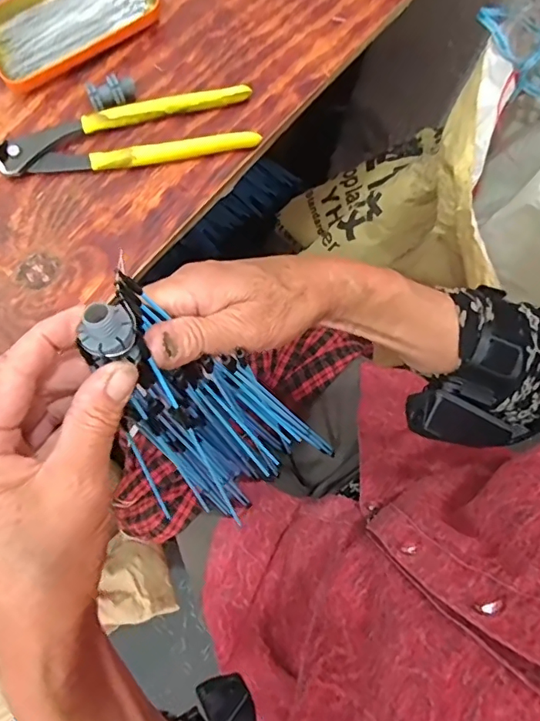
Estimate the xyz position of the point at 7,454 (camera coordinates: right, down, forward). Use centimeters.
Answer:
(-10.8, 3.8, 20.1)

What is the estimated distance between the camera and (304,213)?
2.987 feet

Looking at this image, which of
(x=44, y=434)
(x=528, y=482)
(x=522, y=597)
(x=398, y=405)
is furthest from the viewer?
(x=398, y=405)

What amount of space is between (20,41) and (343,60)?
0.900 ft

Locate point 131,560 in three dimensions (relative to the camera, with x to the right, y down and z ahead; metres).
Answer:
(-0.222, 0.320, 0.797)

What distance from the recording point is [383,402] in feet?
1.784

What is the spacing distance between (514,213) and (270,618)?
0.556 metres

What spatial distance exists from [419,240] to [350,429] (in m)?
0.340

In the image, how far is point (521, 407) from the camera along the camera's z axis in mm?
353

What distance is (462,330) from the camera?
328mm

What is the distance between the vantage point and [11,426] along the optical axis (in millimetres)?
204

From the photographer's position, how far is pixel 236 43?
0.417 metres

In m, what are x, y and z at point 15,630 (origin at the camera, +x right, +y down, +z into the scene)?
(-0.096, 0.102, 0.186)

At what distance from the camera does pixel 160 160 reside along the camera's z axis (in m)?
0.389

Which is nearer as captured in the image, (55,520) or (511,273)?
(55,520)

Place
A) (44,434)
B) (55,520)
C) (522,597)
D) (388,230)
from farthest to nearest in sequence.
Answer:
(388,230) → (44,434) → (522,597) → (55,520)

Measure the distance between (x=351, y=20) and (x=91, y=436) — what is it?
1.365ft

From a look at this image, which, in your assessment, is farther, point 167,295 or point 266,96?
point 266,96

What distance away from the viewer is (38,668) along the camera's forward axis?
190 mm

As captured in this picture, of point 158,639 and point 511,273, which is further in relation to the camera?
point 158,639

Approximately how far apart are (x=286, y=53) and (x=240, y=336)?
291 mm

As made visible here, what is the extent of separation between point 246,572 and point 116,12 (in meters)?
0.523

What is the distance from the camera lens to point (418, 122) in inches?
41.69
